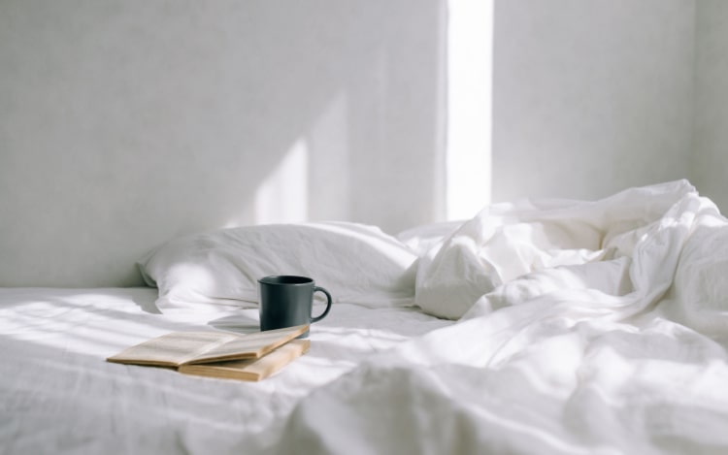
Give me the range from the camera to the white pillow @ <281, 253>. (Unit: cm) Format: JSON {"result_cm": 162}
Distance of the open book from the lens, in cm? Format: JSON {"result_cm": 107}
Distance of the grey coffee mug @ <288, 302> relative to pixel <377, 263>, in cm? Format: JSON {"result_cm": 45}
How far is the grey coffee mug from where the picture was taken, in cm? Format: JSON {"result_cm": 122}
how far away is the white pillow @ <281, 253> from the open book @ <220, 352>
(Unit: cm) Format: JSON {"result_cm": 56}
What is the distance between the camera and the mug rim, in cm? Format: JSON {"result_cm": 124}
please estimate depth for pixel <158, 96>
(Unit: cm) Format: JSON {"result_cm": 181}
